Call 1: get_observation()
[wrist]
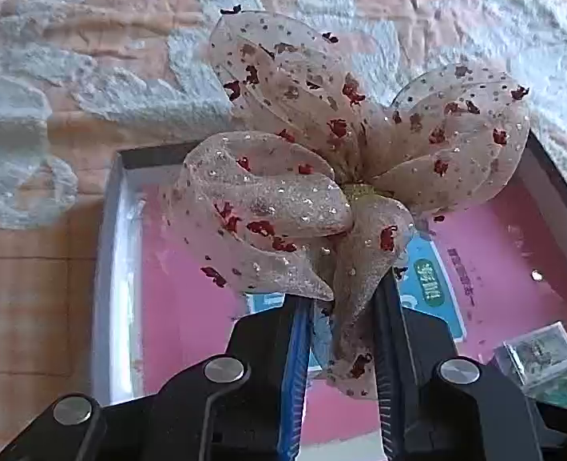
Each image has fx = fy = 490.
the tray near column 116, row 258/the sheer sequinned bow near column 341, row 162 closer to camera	The sheer sequinned bow
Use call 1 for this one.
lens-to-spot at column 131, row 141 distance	36.2 centimetres
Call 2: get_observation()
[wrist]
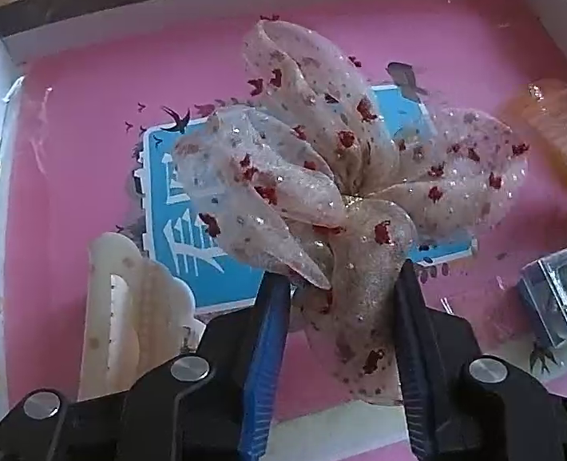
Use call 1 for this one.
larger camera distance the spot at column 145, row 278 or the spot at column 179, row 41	The spot at column 179, row 41
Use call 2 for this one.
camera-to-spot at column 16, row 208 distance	19.3 centimetres
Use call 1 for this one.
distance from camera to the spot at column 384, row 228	10.7 centimetres
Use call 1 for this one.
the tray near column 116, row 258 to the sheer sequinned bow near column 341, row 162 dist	20.6 centimetres
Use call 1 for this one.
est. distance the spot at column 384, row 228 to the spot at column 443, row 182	2.7 centimetres
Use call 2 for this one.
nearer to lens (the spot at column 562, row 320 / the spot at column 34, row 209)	The spot at column 562, row 320
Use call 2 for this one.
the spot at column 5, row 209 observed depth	19.3 centimetres
